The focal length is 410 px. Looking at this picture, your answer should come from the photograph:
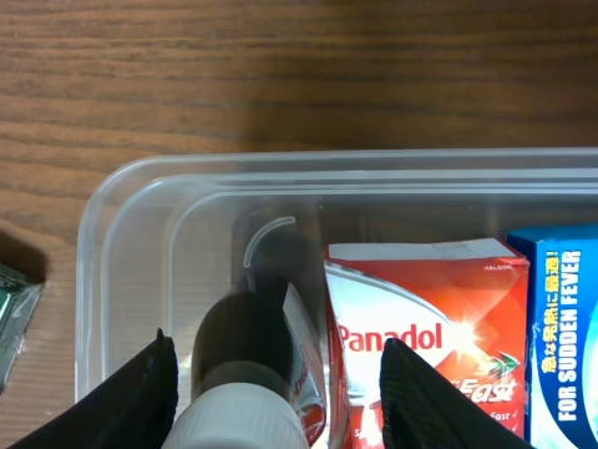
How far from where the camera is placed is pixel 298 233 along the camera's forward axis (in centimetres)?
18.3

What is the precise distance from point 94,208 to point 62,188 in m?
0.02

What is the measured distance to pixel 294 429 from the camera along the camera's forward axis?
7.7cm

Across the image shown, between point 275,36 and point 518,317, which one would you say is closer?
point 518,317

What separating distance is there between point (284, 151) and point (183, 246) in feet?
0.21

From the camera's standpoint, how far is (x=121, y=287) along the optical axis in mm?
189

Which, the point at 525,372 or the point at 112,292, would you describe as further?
the point at 112,292

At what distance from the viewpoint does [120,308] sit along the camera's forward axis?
18.9cm

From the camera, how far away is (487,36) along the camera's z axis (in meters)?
0.17

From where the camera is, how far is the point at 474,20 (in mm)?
175

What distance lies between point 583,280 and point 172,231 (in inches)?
6.59

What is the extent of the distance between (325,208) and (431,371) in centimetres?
11.0

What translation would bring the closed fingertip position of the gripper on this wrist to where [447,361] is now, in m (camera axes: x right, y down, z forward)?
(0.057, 0.013, 0.049)

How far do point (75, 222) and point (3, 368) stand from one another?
0.08 meters

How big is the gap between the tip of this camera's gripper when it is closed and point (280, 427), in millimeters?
21

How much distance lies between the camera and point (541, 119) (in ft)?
0.58

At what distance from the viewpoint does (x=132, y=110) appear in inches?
7.27

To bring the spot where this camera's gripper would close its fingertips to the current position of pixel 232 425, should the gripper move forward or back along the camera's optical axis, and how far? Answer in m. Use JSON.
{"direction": "back", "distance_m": 0.025}

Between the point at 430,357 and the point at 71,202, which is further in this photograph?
the point at 71,202

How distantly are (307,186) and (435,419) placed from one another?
0.13 m

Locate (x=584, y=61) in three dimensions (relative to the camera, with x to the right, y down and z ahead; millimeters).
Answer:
(120, -68, 174)

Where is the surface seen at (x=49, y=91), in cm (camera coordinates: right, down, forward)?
(-12.0, -6.4, 18.7)

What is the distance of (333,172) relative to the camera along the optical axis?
0.18 m

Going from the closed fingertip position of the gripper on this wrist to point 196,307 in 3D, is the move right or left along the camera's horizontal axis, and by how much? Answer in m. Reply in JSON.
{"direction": "left", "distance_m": 0.043}

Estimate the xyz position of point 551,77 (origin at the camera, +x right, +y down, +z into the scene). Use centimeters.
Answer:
(10.7, -6.2, 17.5)
